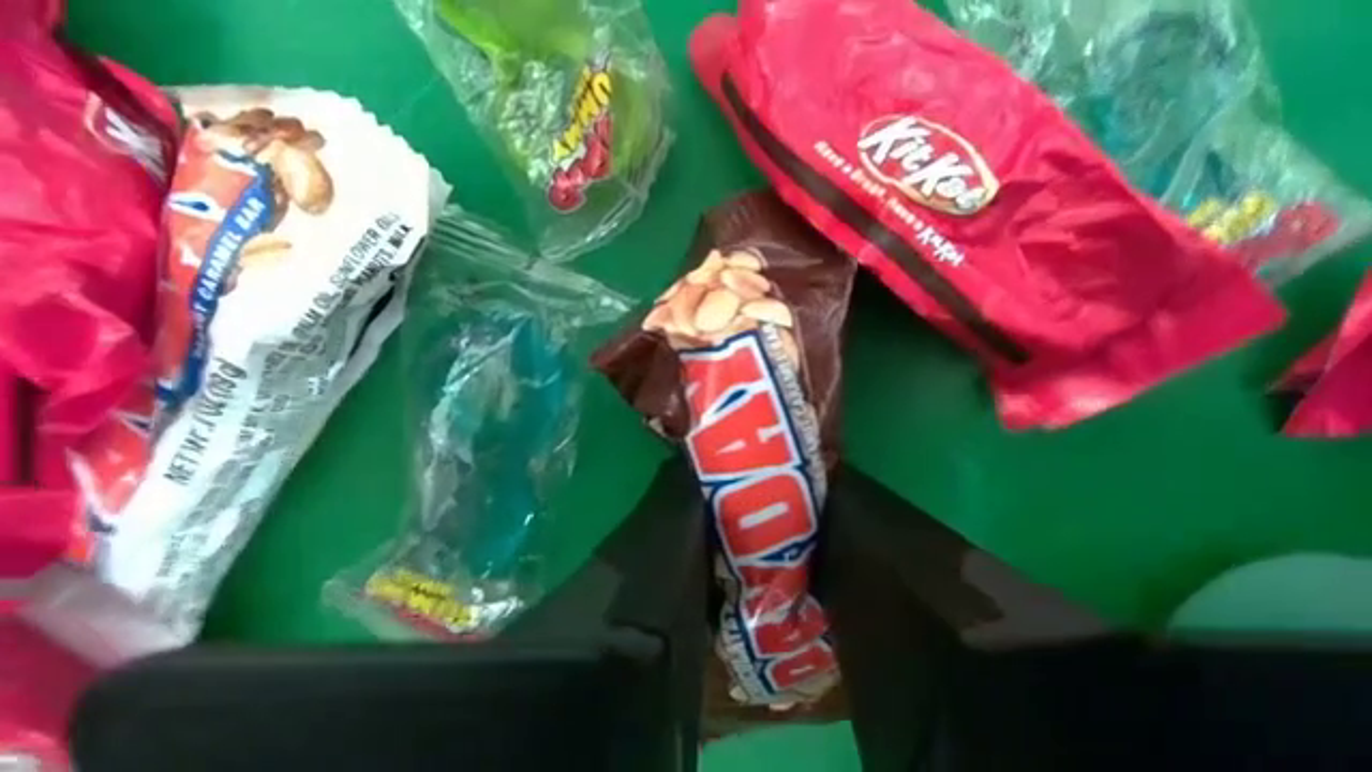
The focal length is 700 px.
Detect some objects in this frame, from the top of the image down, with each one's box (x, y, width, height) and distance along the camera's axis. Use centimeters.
- red candy wrapper: [690, 0, 594, 429]; 8.9 cm
- green candy in clear wrapper: [394, 0, 277, 259]; 10.5 cm
- red candy wrapper: [0, 0, 178, 579]; 9.3 cm
- blue candy in clear wrapper: [950, 0, 422, 285]; 10.3 cm
- red candy wrapper: [594, 193, 261, 517]; 8.8 cm
- blue candy in clear wrapper: [326, 210, 302, 429]; 11.2 cm
- red candy wrapper: [1273, 272, 99, 165]; 10.5 cm

